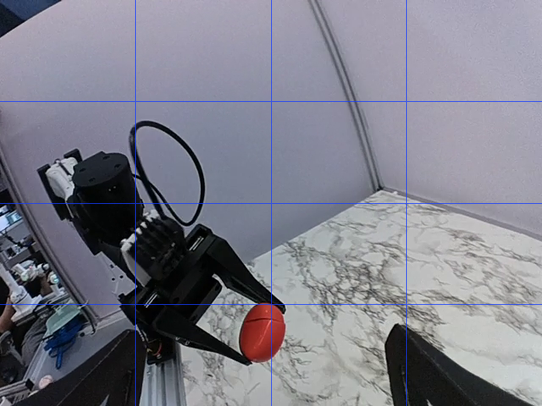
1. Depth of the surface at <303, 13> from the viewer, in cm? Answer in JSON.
{"estimate_cm": 77.9}
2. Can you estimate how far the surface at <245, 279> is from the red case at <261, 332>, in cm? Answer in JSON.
{"estimate_cm": 4.8}
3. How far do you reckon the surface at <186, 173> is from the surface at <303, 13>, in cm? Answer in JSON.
{"estimate_cm": 61.3}
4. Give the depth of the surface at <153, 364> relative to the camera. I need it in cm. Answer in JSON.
{"estimate_cm": 51.9}
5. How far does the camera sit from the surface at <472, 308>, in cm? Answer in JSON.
{"estimate_cm": 35.7}
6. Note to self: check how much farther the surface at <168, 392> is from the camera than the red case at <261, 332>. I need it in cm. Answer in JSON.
{"estimate_cm": 23.9}
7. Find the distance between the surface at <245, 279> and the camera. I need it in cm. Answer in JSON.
{"estimate_cm": 23.1}
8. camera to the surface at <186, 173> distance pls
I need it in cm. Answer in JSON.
{"estimate_cm": 77.0}
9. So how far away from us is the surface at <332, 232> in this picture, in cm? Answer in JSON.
{"estimate_cm": 77.4}
